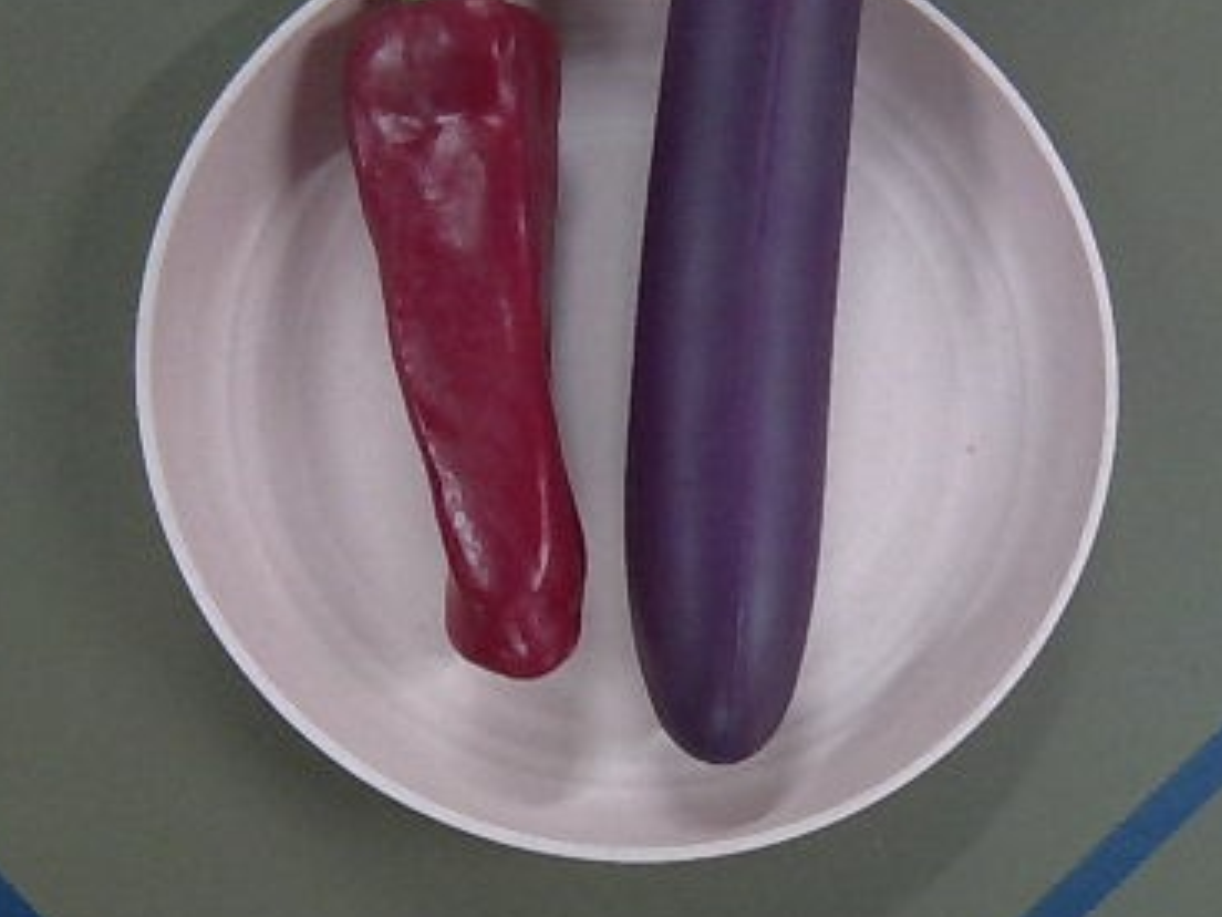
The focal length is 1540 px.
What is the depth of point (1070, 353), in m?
0.33
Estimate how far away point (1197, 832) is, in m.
0.35
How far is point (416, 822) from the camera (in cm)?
33.0
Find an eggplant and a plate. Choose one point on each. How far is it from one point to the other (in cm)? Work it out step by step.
Eggplant: at (748, 144), depth ≈ 29.5 cm
Plate: at (971, 430), depth ≈ 34.1 cm
Gap in the image plane ≈ 6.9 cm
Depth gap = 34.1 − 29.5 = 4.6 cm
Distance = √(gap in the image plane² + depth gap²) = √(6.9² + 4.6²) = 8.3 cm
